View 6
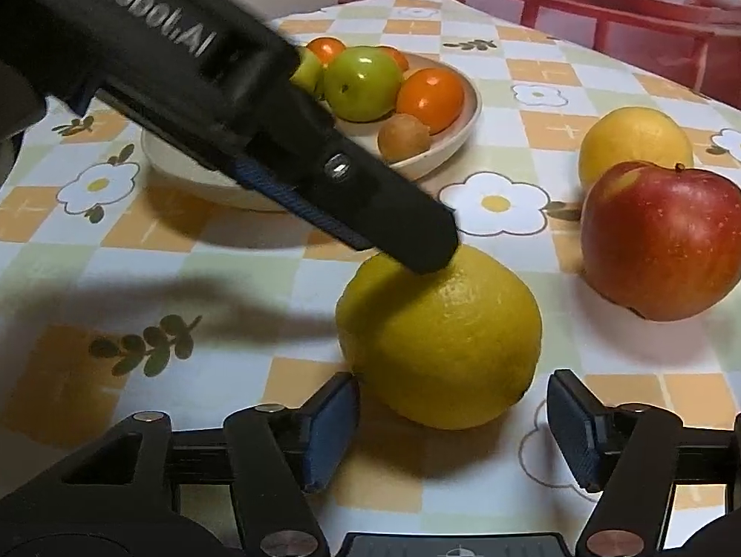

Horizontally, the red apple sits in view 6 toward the right.
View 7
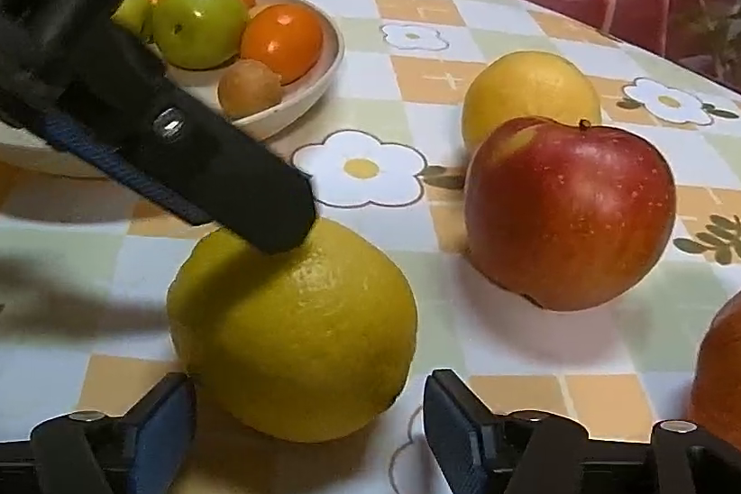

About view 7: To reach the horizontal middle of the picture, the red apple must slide left.
